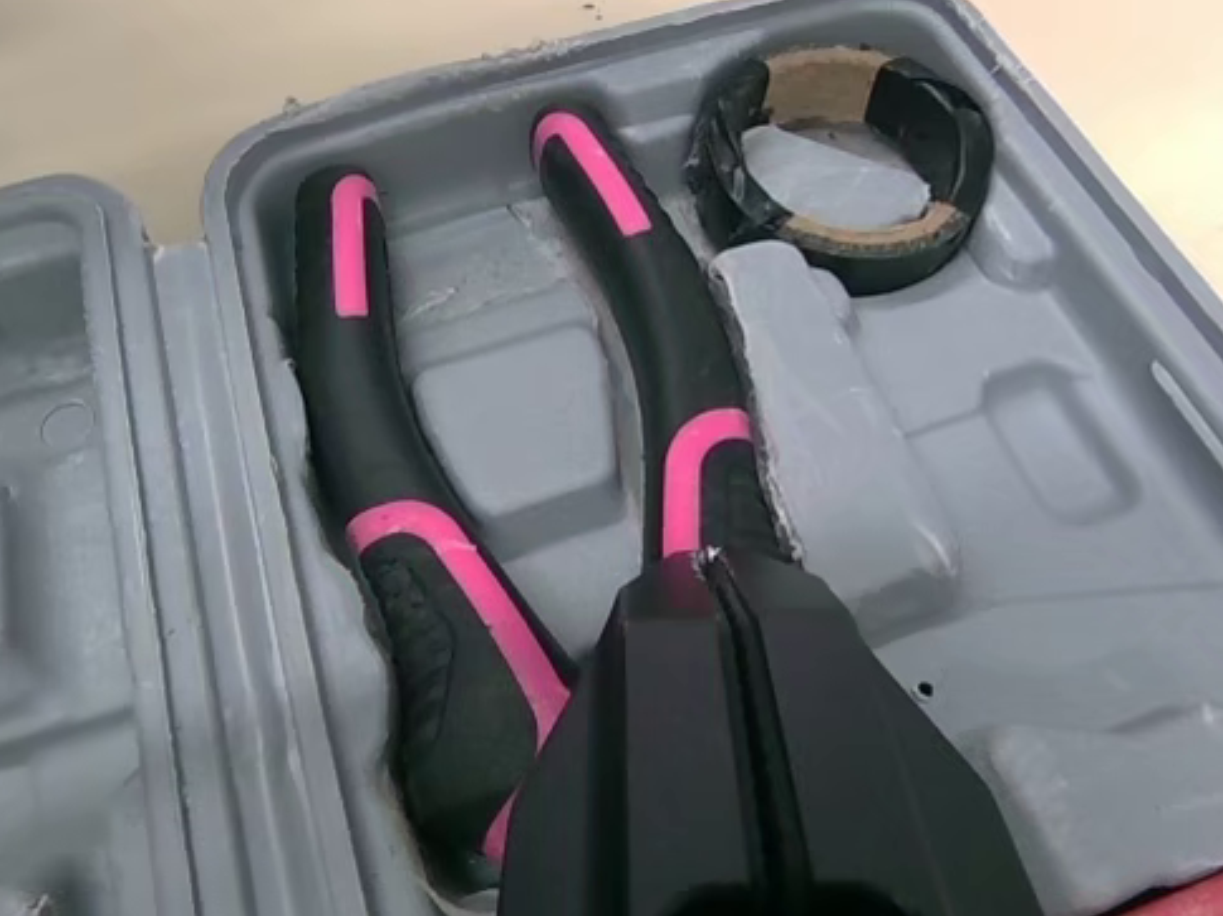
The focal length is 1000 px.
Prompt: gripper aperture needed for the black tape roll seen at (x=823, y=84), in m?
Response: 0.043 m.

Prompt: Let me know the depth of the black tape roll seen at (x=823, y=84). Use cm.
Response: 15.6 cm.

